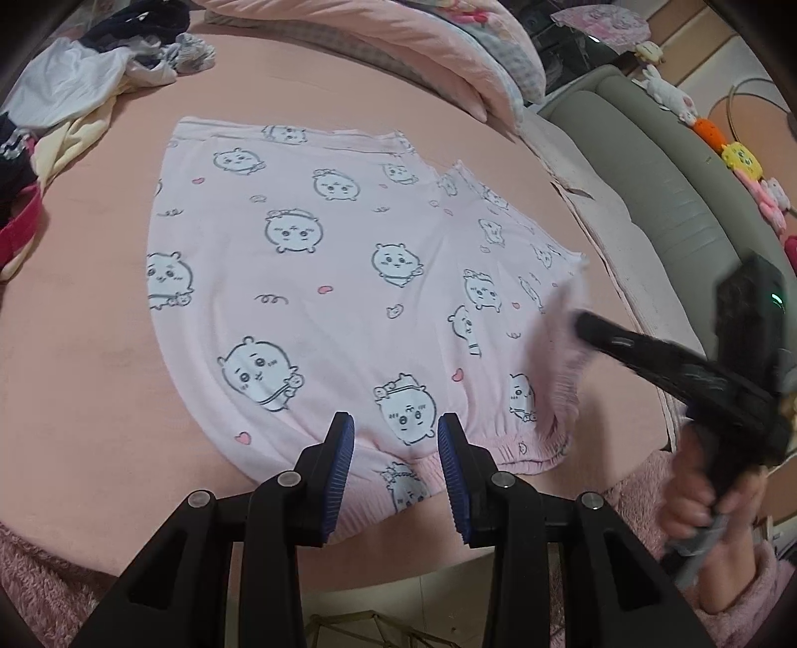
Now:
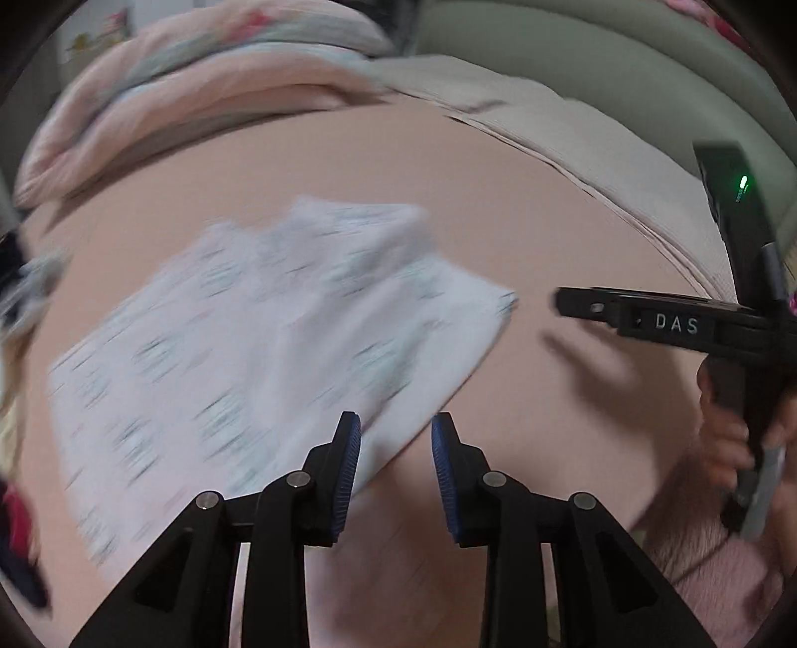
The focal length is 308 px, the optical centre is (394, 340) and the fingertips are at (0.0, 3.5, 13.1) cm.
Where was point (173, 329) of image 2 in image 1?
[358, 178]
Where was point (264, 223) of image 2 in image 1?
[432, 163]
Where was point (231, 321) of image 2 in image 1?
[415, 209]
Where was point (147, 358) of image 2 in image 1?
[323, 177]
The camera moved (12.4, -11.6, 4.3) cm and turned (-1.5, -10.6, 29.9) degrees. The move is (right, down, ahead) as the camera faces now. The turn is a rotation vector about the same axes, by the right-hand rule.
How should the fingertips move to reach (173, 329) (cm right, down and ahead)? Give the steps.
Same point in image 1: (358, 178)
Lens distortion: too large to triangulate
Depth ≈ 20.7 cm
Right of the camera ≈ -18.4 cm
Down from the camera ≈ -1.0 cm
From the fingertips = (right, down, depth) − fingertips = (-18.4, -1.0, 20.7) − (0.0, 3.5, 13.1) = (-18.4, -4.5, 7.6) cm
Between the fingers? no
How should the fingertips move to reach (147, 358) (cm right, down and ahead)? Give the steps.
Same point in image 1: (323, 177)
Lens distortion: too large to triangulate
Depth ≈ 19.1 cm
Right of the camera ≈ -20.2 cm
Down from the camera ≈ 1.5 cm
From the fingertips = (right, down, depth) − fingertips = (-20.2, 1.5, 19.1) − (0.0, 3.5, 13.1) = (-20.2, -2.0, 6.0) cm
Between the fingers? no
